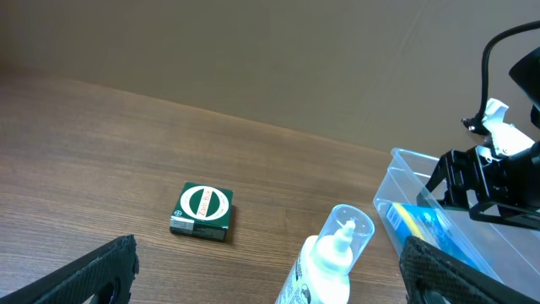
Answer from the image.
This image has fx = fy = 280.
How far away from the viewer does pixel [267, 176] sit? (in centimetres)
44.9 cm
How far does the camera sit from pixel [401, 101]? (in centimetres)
60.3 cm
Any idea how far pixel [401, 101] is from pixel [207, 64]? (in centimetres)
42.6 cm
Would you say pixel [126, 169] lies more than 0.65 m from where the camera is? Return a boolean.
false
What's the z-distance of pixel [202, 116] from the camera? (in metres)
0.573 m
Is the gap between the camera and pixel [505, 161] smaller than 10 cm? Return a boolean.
false
